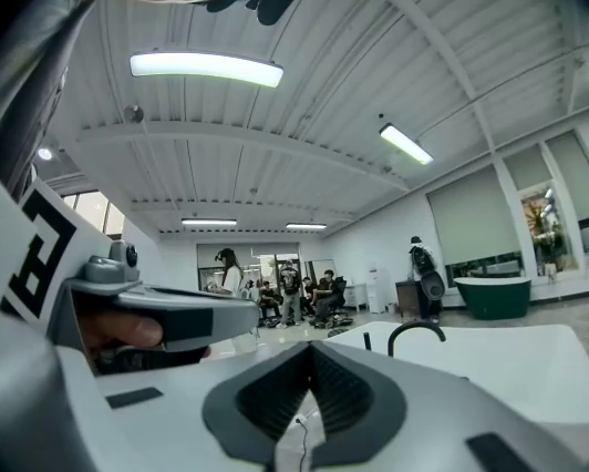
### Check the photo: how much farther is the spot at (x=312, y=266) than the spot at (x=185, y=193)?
approximately 2.18 meters

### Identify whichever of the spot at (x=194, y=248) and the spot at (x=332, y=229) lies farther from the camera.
the spot at (x=332, y=229)

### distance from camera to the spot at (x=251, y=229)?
approximately 5.38 meters

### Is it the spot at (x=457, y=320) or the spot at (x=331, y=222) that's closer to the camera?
the spot at (x=457, y=320)

